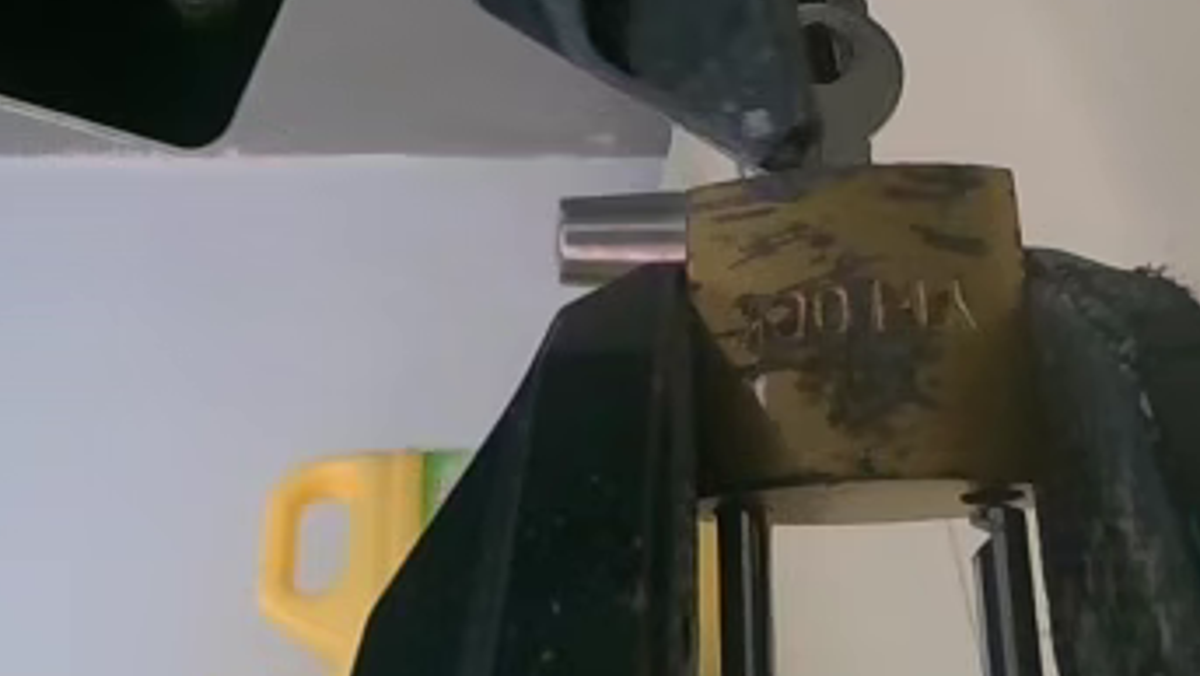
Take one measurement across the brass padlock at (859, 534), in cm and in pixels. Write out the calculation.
Actual size ~ 2.1 cm
Edge pixels: (722, 543), (1025, 524)
Size in the image = sqrt((1025 - 722)**2 + (543 - 524)**2) = 304 px
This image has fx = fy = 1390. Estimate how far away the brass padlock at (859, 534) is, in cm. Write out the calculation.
Distance = focal length * actual size / size in the image = 1390 * 2.1 / 304 = 9.6 cm
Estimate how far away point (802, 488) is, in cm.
9.1
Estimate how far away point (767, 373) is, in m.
0.09
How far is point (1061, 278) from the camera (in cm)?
9.2
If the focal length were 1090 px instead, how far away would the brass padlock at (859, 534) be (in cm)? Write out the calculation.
Distance = focal length * actual size / size in the image = 1090 * 2.1 / 304 = 7.5 cm
